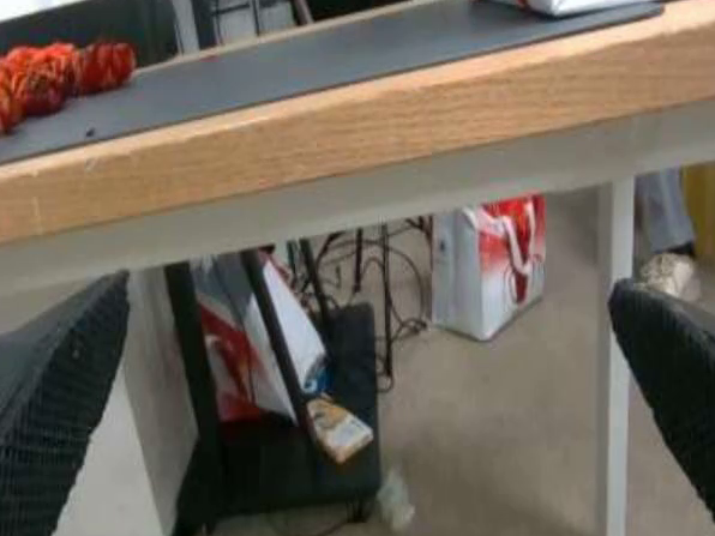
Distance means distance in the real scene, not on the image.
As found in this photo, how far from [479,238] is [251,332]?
642 millimetres

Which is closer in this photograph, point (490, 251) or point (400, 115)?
point (400, 115)

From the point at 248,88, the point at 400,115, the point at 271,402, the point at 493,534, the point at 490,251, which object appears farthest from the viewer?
the point at 490,251

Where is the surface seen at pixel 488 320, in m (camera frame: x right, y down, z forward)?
(0.359, 0.109, 1.639)

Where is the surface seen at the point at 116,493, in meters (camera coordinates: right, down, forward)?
(-0.477, 0.335, 1.123)

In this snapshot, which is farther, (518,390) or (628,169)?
(518,390)

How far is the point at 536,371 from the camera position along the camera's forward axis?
1.49 meters

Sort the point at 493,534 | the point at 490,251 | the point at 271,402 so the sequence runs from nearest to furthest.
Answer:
the point at 493,534, the point at 271,402, the point at 490,251

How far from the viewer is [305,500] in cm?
118.1

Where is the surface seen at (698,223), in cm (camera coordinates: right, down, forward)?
(100.3, -9.9, 178.3)

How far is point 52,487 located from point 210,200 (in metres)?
0.15

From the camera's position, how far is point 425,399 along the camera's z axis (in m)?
1.47

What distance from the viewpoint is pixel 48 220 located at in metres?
0.24

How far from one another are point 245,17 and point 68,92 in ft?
4.89

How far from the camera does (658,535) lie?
3.472 ft

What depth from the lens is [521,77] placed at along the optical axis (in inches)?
8.79

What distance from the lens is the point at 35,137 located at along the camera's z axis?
307 millimetres

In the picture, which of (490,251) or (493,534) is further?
(490,251)

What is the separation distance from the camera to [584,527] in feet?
3.60

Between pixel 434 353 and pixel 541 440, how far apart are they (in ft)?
1.31

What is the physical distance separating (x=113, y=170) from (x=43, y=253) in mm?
51

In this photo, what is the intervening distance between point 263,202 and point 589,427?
3.989 ft

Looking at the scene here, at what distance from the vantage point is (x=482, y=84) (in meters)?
0.22
